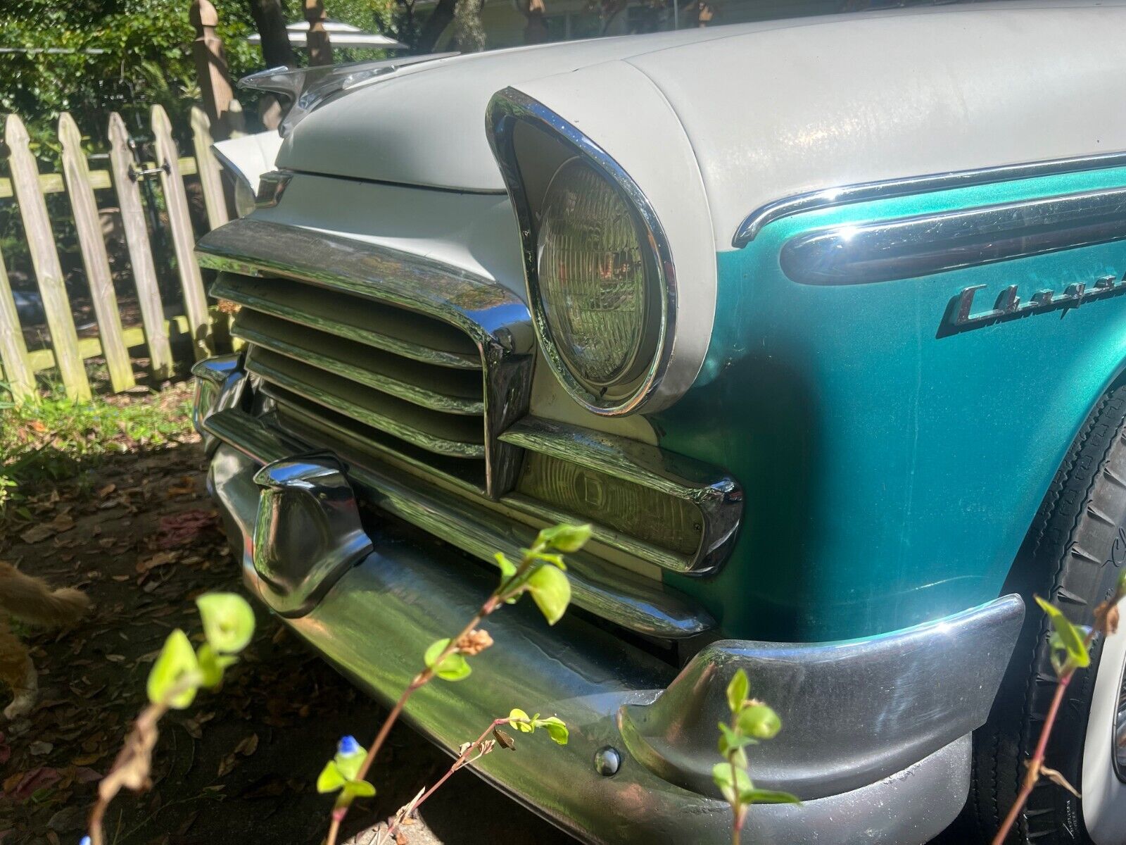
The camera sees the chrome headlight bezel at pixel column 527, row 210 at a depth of 45.2 in.
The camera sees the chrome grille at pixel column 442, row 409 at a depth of 50.2 in.
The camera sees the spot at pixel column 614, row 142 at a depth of 41.9 in.
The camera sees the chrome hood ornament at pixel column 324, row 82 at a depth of 66.3 in.
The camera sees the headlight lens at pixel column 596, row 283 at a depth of 44.2 in.
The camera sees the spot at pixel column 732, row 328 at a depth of 41.7 in.
